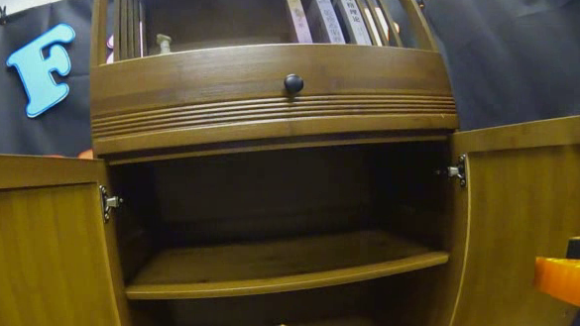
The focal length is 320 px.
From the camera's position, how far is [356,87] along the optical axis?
426 millimetres

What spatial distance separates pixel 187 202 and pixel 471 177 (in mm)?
573

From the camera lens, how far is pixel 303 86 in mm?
411

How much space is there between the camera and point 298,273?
1.421 feet

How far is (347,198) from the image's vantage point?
2.522 ft

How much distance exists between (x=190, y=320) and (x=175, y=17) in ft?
3.029

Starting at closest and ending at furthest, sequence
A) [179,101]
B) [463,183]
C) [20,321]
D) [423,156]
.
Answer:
[20,321]
[179,101]
[463,183]
[423,156]

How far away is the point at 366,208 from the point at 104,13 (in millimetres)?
731

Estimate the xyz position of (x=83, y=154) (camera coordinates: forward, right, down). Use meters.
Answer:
(0.751, -0.569, -0.042)

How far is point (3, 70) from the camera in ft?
2.229

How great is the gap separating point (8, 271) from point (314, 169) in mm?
659

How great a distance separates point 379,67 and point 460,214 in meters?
0.269

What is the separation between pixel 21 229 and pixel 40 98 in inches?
31.32

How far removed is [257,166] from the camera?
0.723m

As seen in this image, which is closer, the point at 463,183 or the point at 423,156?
the point at 463,183

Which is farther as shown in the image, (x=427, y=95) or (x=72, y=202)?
(x=427, y=95)

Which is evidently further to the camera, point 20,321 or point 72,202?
point 72,202

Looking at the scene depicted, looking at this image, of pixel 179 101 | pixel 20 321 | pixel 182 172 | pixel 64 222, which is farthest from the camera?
pixel 182 172

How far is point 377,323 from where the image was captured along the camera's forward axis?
26.76 inches

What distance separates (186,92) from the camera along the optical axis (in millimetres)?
381

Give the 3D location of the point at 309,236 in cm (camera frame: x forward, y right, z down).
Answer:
(70.2, 5.0, 18.5)

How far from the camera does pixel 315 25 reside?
0.682 m

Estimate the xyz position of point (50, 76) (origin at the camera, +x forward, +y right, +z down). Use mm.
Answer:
(737, -702, -334)
